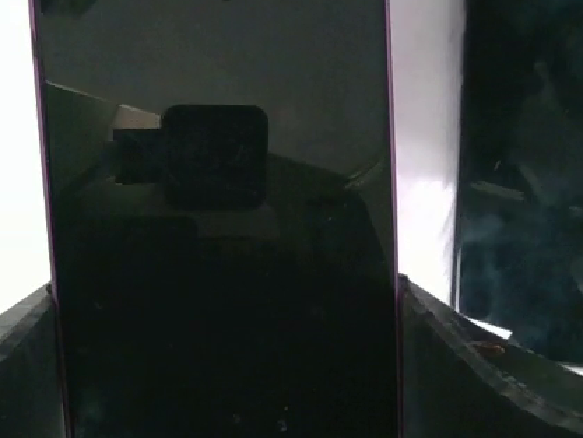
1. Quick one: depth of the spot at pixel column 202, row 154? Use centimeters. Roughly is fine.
12 cm.
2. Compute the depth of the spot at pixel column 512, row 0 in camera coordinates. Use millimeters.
142 mm.
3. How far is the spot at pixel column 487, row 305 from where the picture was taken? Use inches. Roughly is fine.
7 in.
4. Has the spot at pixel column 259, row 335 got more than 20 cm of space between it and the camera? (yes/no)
No.
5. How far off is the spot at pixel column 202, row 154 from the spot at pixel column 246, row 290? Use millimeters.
29 mm.
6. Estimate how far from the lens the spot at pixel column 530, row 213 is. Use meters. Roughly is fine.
0.17 m.
